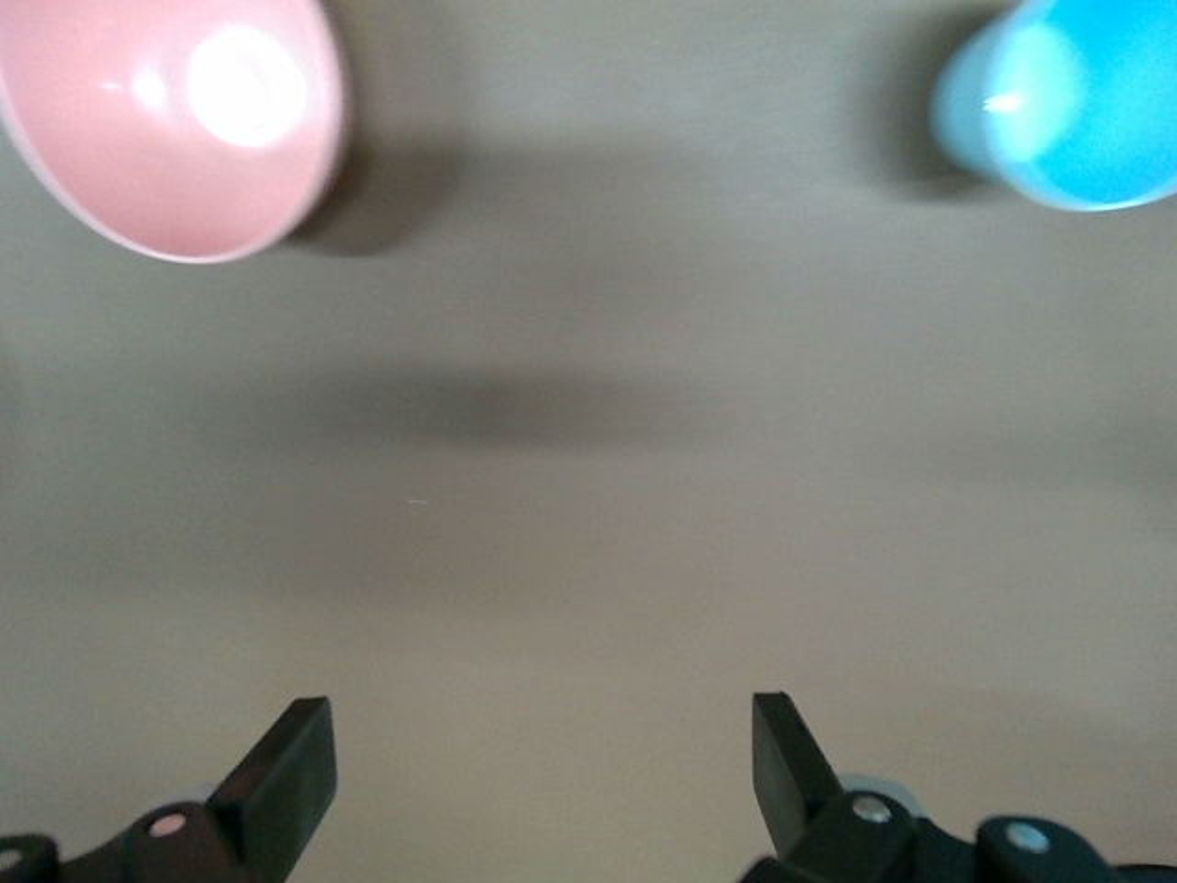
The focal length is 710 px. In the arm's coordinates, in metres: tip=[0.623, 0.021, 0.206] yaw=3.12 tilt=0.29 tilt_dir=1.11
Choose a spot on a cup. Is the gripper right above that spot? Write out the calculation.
Cup: at (1084, 103)
Spot straight below the gripper: (618, 409)
Offset right in the picture: about 0.179 m
Offset up in the picture: about 0.135 m
Picture right, in the arm's axes = (cos(yaw), sin(yaw)) = (cos(3.12), sin(3.12)) = (-1.000, 0.022)
Picture up, in the arm's axes = (-sin(yaw), cos(yaw)) = (-0.022, -1.000)
Move = offset right * picture right + offset up * picture up = 0.179 * (-1.000, 0.022) + 0.135 * (-0.022, -1.000) = (-0.182, -0.131) m
Goal = tip + move = (0.623, 0.021) + (-0.182, -0.131) = (0.441, -0.110) m
Distance to move = sqrt((-0.182)^2 + (-0.131)^2) = 0.224 m
Lined up (within 0.02 m)? 0.224 >= 0.02, so no
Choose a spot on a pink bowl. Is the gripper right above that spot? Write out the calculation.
Pink bowl: at (175, 122)
Spot straight below the gripper: (618, 409)
Offset right in the picture: about -0.199 m
Offset up in the picture: about 0.137 m
Picture right, in the arm's axes = (cos(yaw), sin(yaw)) = (cos(3.12), sin(3.12)) = (-1.000, 0.022)
Picture up, in the arm's axes = (-sin(yaw), cos(yaw)) = (-0.022, -1.000)
Move = offset right * picture right + offset up * picture up = -0.199 * (-1.000, 0.022) + 0.137 * (-0.022, -1.000) = (0.196, -0.141) m
Goal = tip + move = (0.623, 0.021) + (0.196, -0.141) = (0.819, -0.120) m
Distance to move = sqrt(0.196^2 + (-0.141)^2) = 0.241 m
Lined up (within 0.02 m)? 0.241 >= 0.02, so no
